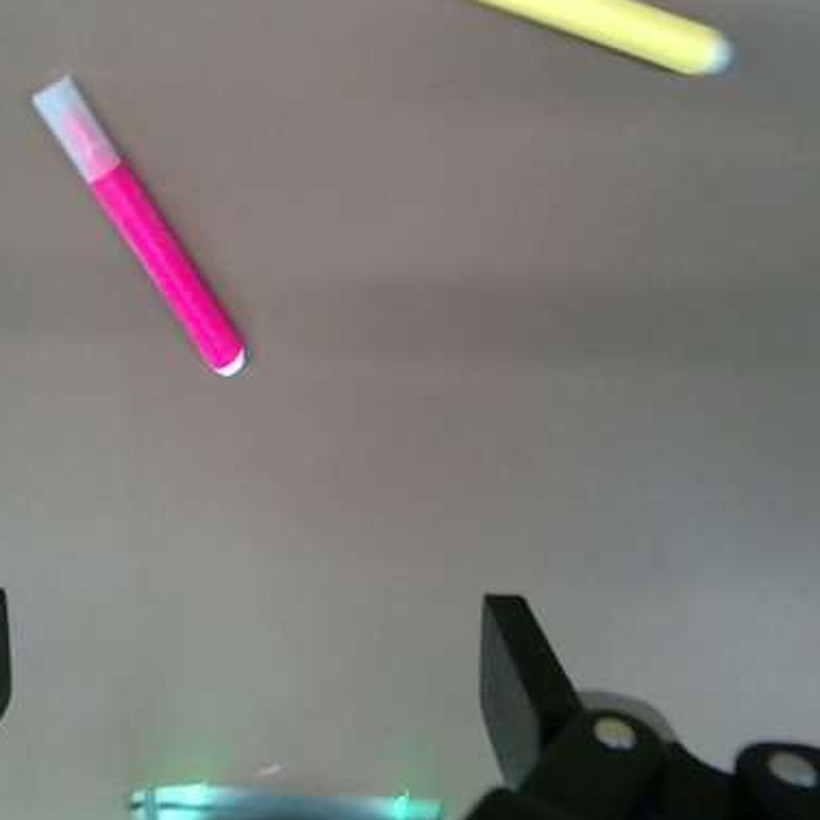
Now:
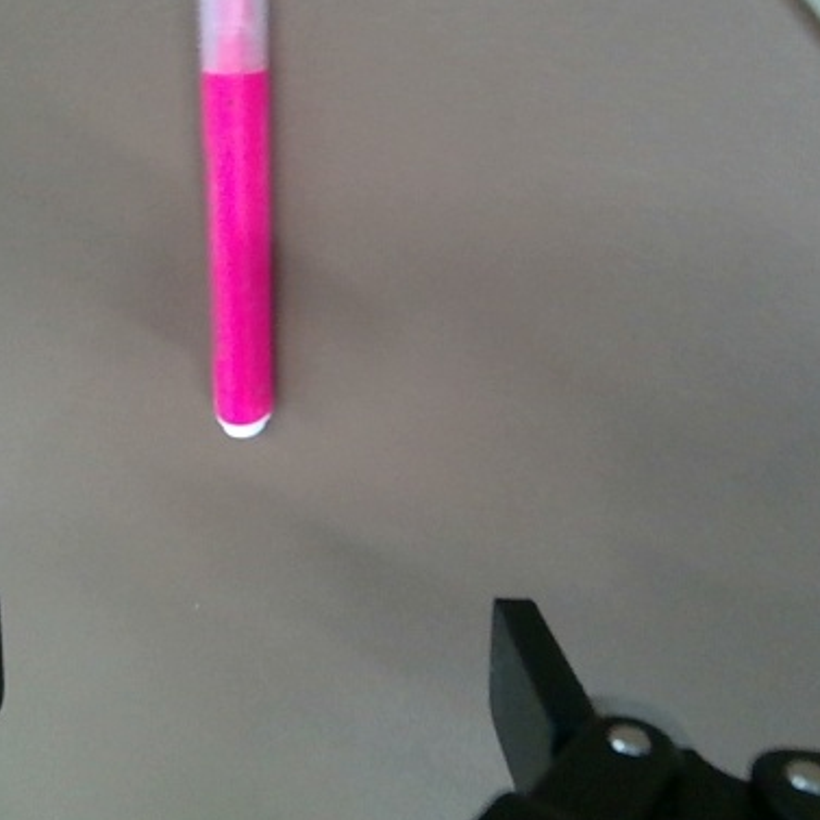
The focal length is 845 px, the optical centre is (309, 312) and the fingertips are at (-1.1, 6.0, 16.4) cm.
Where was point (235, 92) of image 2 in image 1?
[110, 184]
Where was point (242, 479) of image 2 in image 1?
[252, 400]
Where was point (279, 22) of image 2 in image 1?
[114, 133]
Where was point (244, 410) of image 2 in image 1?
[225, 356]
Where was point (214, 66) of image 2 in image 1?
[90, 176]
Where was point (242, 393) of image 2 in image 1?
[217, 347]
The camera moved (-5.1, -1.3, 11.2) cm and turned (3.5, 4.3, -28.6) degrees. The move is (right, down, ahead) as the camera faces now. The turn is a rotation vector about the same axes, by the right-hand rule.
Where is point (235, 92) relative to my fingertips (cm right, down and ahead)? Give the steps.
Same point in image 1: (110, 184)
Lens distortion: small
With the camera's turn undone = (110, 184) rotated by (-3.5, -4.3, 28.6) degrees = (121, 137)
Shift in x = 121 − 235 = -114 px
Pixels from centre = 121 − 309 = -188 px
Depth = (focal length × move right − pixels from centre × move ahead) ÷ shift = (845 × (-5.1) − (-188) × 11.2) ÷ (-114) = (-4309.5 − (-2105.6)) ÷ (-114) = -2203.9 ÷ (-114) = 19.3 cm
Right of the camera = (x − centre x) × depth ÷ focal length = (235 − 309) × 19.3 ÷ 845 = -1.7 cm
Down from the camera = (y − centre y) × depth ÷ focal length = (92 − 312) × 19.3 ÷ 845 = -5.0 cm
From the fingertips = (right, down, depth) − fingertips = (-1.7, -5.0, 19.3) − (-1.1, 6.0, 16.4) = (-0.6, -11.0, 2.9) cm
Between the fingers? no
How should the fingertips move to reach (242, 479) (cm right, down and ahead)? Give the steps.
Same point in image 1: (252, 400)
Lens distortion: small
With the camera's turn undone = (252, 400) rotated by (-3.5, -4.3, 28.6) degrees = (141, 397)
Shift in x = 141 − 242 = -101 px
Pixels from centre = 141 − 309 = -168 px
Depth = (focal length × move right − pixels from centre × move ahead) ÷ shift = (845 × (-5.1) − (-168) × 11.2) ÷ (-101) = (-4309.5 − (-1881.6)) ÷ (-101) = -2427.9 ÷ (-101) = 24.0 cm
Right of the camera = (x − centre x) × depth ÷ focal length = (242 − 309) × 24.0 ÷ 845 = -1.9 cm
Down from the camera = (y − centre y) × depth ÷ focal length = (479 − 312) × 24.0 ÷ 845 = 4.7 cm
From the fingertips = (right, down, depth) − fingertips = (-1.9, 4.7, 24.0) − (-1.1, 6.0, 16.4) = (-0.8, -1.3, 7.6) cm
Between the fingers? no
